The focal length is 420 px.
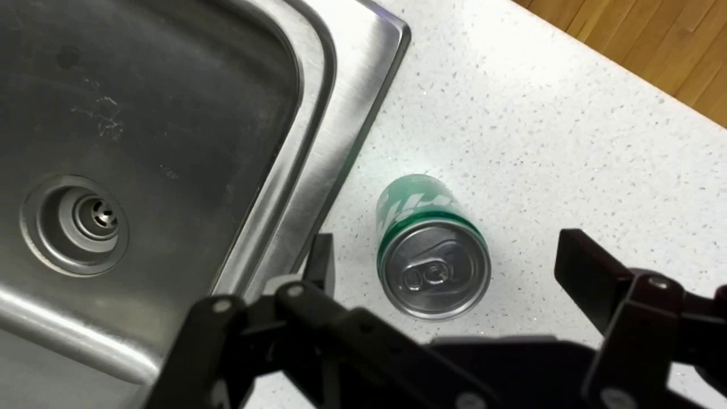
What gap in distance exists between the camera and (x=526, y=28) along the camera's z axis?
28.2cm

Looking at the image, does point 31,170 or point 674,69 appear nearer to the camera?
point 31,170

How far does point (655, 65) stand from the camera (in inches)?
42.15

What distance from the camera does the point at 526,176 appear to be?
1.026 ft

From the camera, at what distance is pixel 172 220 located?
0.44m

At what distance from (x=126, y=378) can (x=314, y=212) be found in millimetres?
336

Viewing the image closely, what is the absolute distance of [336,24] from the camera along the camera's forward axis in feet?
0.89

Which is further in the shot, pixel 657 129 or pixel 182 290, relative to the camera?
pixel 182 290

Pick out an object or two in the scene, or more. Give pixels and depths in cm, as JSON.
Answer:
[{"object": "can", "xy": [417, 207], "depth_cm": 22.4}]

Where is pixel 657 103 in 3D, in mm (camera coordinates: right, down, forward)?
(206, -72, 295)

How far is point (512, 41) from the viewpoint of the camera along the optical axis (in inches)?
11.19

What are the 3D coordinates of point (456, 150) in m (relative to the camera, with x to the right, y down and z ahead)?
(0.066, -0.040, 0.307)

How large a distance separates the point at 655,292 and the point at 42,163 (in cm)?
52.2

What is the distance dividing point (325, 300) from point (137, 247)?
0.42 m

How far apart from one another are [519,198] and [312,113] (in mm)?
168

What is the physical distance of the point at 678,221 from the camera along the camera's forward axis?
323mm

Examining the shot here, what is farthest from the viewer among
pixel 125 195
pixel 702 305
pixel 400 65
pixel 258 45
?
pixel 125 195

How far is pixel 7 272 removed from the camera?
1.518 feet
